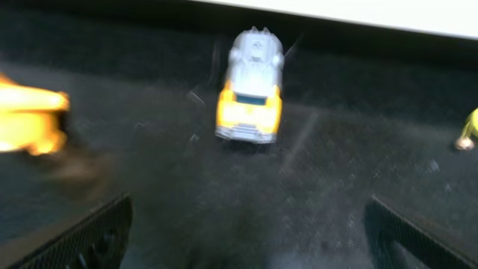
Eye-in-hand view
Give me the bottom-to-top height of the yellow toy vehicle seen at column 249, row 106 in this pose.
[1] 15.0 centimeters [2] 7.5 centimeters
2

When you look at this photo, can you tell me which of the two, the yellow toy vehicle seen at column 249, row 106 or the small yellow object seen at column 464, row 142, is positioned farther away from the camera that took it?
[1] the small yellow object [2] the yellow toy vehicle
1

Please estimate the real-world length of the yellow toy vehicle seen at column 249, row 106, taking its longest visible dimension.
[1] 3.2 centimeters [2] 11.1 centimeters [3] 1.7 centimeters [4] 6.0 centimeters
2

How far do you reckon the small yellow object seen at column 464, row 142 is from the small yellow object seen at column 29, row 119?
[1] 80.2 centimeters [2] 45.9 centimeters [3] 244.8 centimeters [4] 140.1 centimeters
2

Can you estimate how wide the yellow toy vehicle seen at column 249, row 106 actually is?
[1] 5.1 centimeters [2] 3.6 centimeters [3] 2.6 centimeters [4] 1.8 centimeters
1

